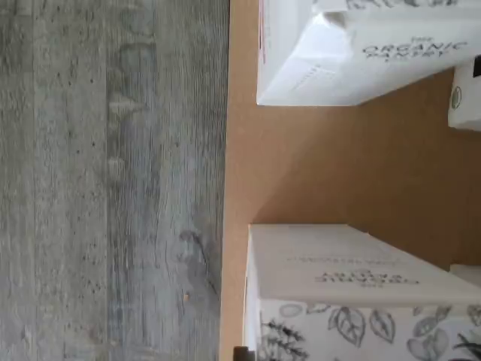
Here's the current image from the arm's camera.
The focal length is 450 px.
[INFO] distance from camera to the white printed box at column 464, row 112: 0.274 metres
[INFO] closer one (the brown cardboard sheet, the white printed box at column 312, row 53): the white printed box
